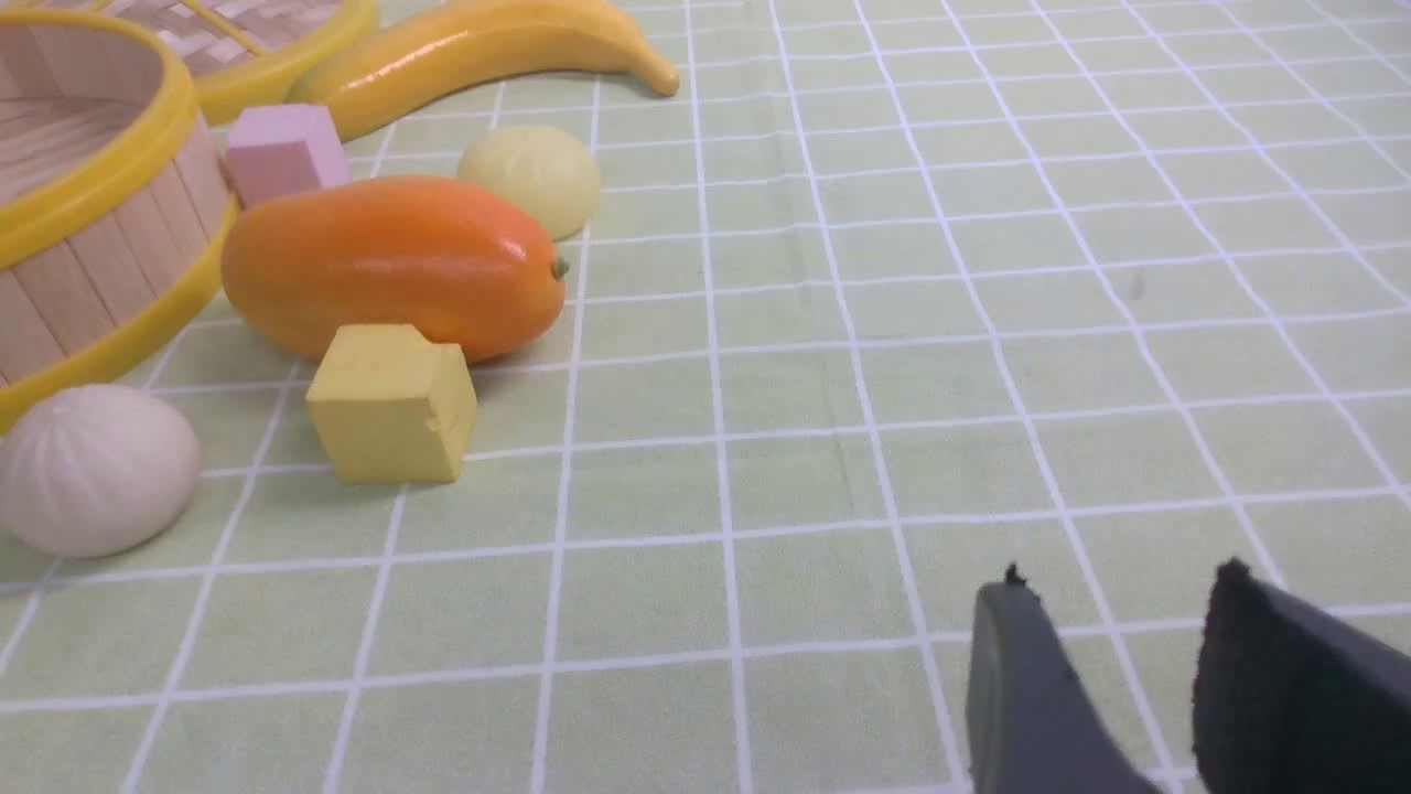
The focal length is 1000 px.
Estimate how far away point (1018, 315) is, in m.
0.351
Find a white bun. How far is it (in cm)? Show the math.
Pixel: (94, 469)
Edge pixels: (99, 384), (99, 556)
Size in the image = 556 - 384 = 172 px
Actual size ≈ 4.9 cm
Distance from the camera = focal length * actual size / size in the image = 1000 * 4.9 / 172 = 28.5 cm
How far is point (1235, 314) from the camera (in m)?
0.346
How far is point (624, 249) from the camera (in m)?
0.393
